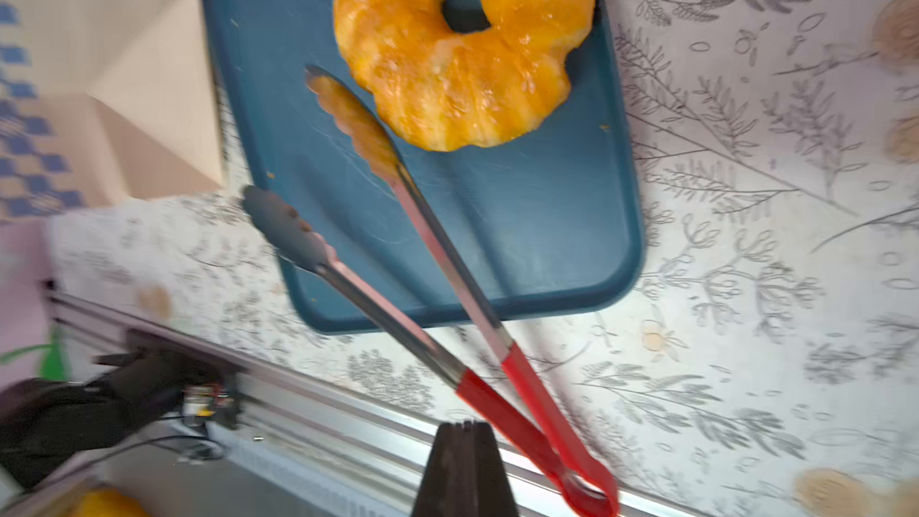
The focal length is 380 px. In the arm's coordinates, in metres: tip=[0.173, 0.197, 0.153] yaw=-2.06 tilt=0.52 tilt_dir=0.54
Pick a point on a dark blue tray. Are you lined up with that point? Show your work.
Dark blue tray: at (535, 203)
Spot straight below the gripper: (565, 282)
Gap right in the picture ≈ -0.019 m
Gap up in the picture ≈ 0.043 m
Picture right, in the arm's axes = (cos(yaw), sin(yaw)) = (cos(-2.06), sin(-2.06)) = (-0.470, -0.883)
Picture up, in the arm's axes = (-sin(yaw), cos(yaw)) = (0.883, -0.470)
Move = gap right · picture right + gap up · picture up = -0.019 · (-0.470, -0.883) + 0.043 · (0.883, -0.470) = (0.047, -0.003) m
Target = tip + move = (0.173, 0.197) + (0.047, -0.003) = (0.220, 0.194) m
Length of the move = √(0.047² + (-0.003)²) = 0.047 m
Lined up (within 0.02 m)? 0.047 ≥ 0.02, so no
